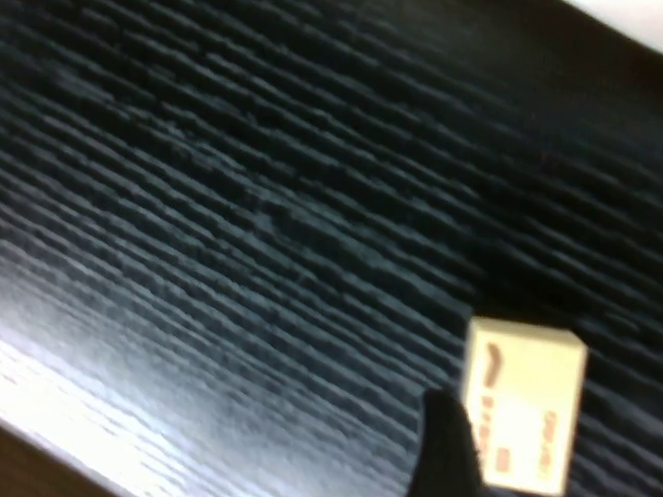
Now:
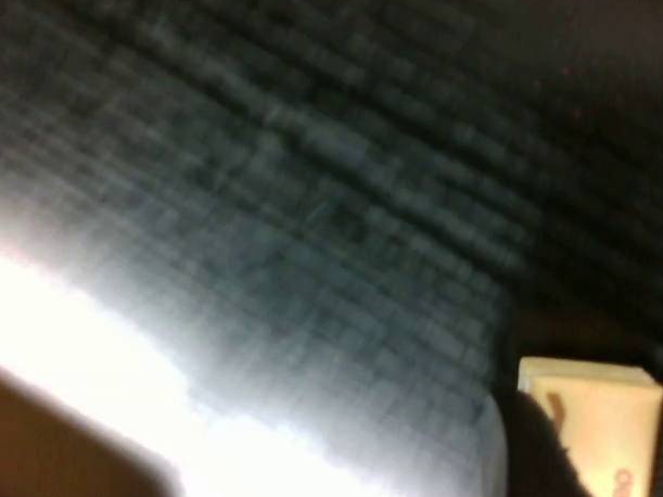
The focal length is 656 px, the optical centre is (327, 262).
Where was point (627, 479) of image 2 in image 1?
moved
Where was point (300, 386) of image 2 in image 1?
[293, 439]
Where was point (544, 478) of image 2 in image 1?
on the gripper
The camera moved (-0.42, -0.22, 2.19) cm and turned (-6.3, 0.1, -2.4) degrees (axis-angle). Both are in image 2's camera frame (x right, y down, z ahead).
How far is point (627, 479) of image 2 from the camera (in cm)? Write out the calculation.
Same point in image 1: it moved, so can't triangulate
Depth: about 11.2 cm
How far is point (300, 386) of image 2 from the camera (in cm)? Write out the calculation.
Same point in image 1: (293, 439)
Lens distortion: small
Without the rotation = (293, 439) rotated by (6.3, -0.1, 2.4) degrees = (287, 362)
Disparity in y = 362 - 386 = -24 px
Pixels from centre = 362 - 262 = 100 px
Depth = (focal length * move down - pixels from centre * move ahead) / disparity = (656 * (-0.22) - 100 * 2.19) / (-24) = (-144.32 - 219) / (-24) = -363.32 / (-24) = 15.1 cm
